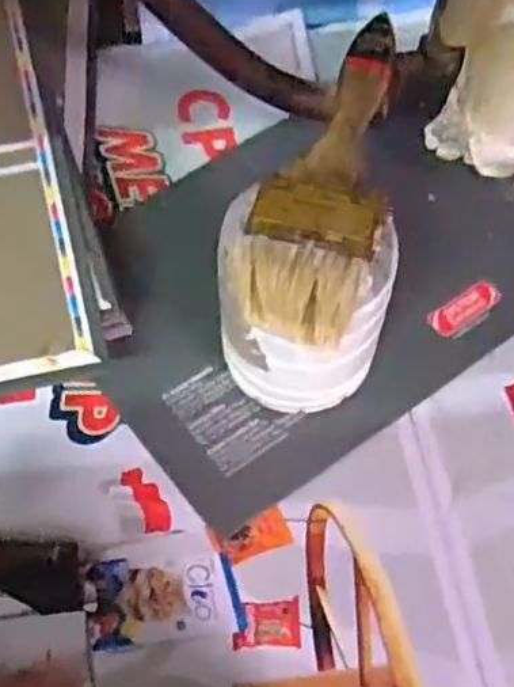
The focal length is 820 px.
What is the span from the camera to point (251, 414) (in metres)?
0.461

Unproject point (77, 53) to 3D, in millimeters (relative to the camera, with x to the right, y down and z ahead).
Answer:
(-121, -190, 595)

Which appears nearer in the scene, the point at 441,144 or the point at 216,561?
the point at 216,561

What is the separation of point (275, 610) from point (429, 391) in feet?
0.516

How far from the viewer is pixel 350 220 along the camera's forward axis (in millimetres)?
390

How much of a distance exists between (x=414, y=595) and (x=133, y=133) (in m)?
0.356

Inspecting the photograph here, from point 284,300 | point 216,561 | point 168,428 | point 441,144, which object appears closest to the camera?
point 284,300

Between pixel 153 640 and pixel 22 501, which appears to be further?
pixel 22 501

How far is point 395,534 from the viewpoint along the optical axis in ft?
1.389

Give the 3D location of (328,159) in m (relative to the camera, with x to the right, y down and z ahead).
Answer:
(0.034, -0.083, 0.407)

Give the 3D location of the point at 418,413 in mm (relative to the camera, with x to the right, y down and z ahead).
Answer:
(91, 41, 464)

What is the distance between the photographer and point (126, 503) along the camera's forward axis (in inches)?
16.94

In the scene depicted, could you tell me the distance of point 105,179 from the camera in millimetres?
553

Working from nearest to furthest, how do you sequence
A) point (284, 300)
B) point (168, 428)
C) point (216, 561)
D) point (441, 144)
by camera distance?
1. point (284, 300)
2. point (216, 561)
3. point (168, 428)
4. point (441, 144)

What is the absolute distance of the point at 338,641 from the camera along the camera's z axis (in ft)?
1.283

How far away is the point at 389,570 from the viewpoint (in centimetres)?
41.1

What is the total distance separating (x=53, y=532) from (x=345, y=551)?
15.5cm

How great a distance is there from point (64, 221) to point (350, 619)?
272mm

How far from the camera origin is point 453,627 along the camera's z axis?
39.2cm

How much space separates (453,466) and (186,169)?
0.865 feet

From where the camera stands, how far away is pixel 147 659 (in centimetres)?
38.4

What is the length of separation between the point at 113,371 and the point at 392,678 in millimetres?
230

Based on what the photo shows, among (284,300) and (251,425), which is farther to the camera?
(251,425)
